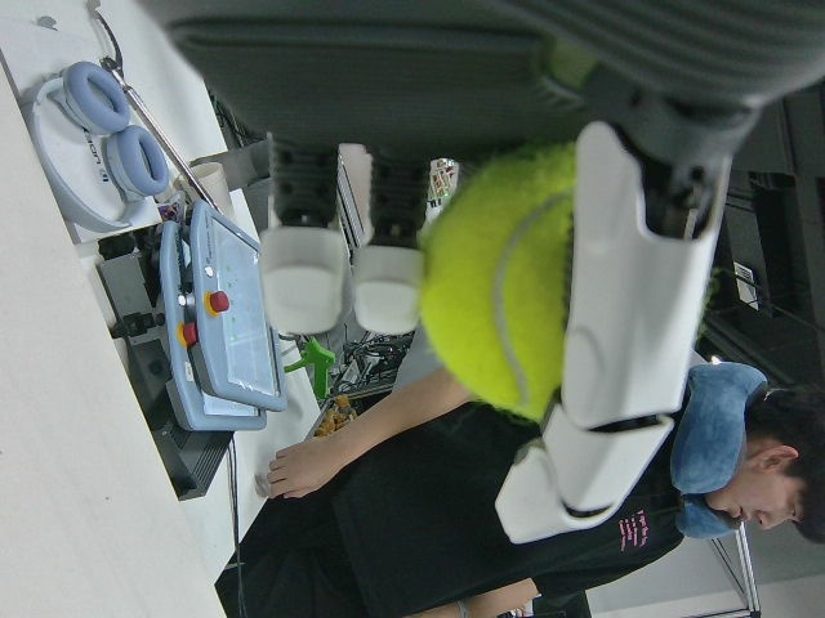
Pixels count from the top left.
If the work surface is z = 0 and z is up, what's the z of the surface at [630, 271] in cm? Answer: around 46.1 cm
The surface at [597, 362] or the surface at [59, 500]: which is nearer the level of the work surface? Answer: the surface at [59, 500]
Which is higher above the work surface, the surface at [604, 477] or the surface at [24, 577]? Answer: the surface at [604, 477]
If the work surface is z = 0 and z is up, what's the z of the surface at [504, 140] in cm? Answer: around 45.1 cm
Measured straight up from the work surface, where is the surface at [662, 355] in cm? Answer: around 46.4 cm
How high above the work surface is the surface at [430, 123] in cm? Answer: around 43.9 cm
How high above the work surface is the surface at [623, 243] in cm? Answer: around 46.1 cm
